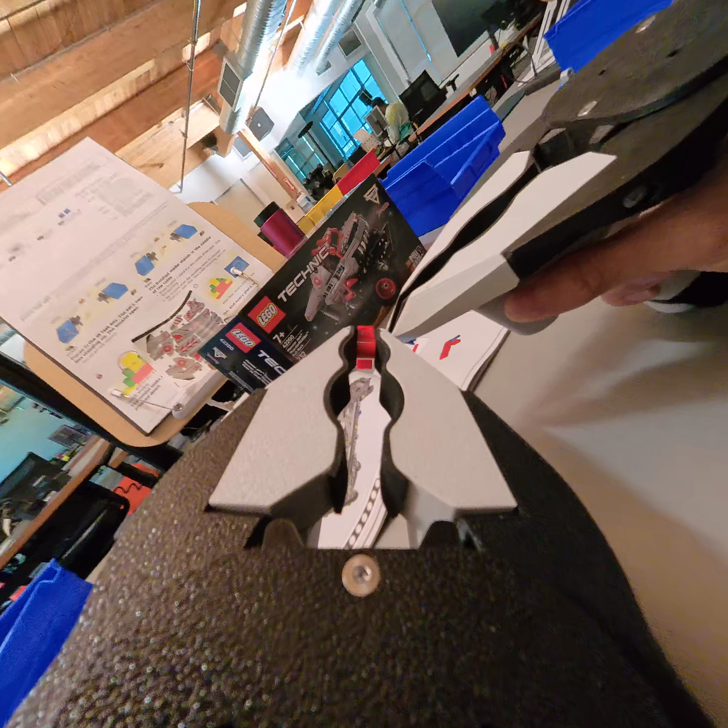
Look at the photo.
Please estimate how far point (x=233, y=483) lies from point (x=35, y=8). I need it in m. Around 4.838 metres
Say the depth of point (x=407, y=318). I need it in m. Around 0.144 metres
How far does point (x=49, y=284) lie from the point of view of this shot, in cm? Around 42.6 centimetres
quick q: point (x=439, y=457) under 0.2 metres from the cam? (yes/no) Yes
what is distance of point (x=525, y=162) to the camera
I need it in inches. Around 5.2 inches
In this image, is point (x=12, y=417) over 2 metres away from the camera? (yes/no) Yes
